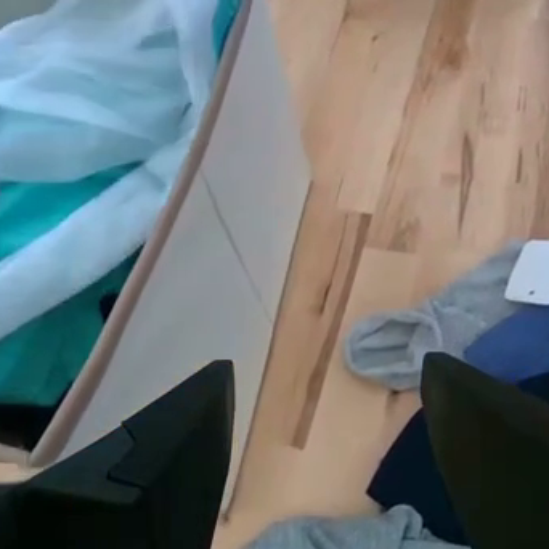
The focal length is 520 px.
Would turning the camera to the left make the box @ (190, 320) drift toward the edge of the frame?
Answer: no
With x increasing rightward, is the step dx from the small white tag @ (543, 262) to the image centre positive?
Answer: no
